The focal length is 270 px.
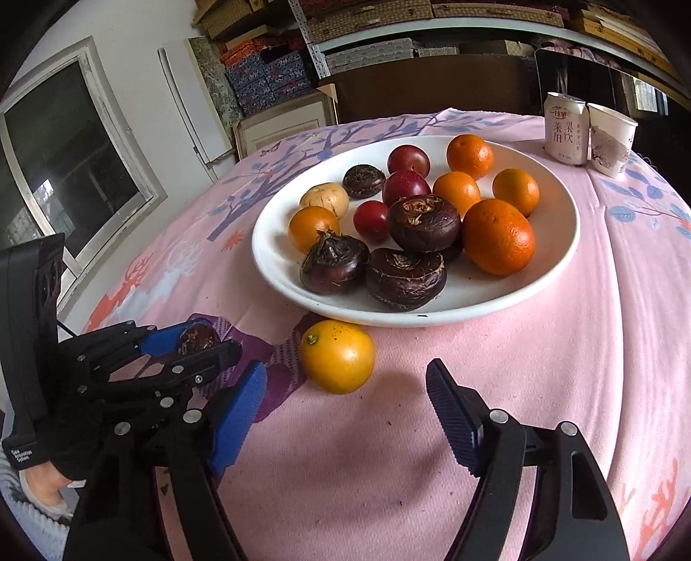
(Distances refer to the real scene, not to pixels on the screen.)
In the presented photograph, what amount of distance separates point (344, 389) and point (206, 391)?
0.104 metres

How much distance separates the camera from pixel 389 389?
0.420 ft

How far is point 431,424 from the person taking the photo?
10.9 cm

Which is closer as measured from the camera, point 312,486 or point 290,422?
point 312,486

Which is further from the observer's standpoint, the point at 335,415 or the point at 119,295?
the point at 119,295

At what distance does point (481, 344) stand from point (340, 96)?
4.027 ft

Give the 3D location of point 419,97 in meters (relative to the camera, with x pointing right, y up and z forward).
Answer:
(0.288, 0.791, 0.824)

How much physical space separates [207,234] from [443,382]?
1.138 ft

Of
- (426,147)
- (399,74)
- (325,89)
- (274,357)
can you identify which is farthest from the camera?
(325,89)

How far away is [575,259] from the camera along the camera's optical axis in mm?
135

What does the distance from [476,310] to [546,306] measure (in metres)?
0.069

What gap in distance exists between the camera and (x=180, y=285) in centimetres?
26.0

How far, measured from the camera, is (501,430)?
0.203 ft

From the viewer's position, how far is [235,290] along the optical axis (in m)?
0.218

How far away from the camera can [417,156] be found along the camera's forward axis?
0.216 m

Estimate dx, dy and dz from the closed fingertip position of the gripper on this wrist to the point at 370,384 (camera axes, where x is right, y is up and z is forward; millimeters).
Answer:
(11, -10, 4)

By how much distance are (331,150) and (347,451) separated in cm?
44.0

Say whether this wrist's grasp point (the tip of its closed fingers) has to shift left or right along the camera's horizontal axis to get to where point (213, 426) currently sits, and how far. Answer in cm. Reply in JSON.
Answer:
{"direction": "left", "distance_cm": 4.4}

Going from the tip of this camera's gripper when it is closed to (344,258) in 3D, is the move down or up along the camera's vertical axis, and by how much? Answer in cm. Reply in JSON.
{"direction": "up", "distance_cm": 5.7}

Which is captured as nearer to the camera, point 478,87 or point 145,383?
point 145,383

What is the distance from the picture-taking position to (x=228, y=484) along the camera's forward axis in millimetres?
109

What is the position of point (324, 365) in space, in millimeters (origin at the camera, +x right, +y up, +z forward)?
(-10, -31, 113)

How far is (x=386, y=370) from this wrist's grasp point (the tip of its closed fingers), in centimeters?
2.1

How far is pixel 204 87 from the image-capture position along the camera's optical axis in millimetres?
973

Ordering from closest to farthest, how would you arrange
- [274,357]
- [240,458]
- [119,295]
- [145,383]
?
[145,383] → [240,458] → [274,357] → [119,295]

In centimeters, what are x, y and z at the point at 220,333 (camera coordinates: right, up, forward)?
(-9.9, -3.0, 19.0)

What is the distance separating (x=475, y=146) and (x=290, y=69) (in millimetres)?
1322
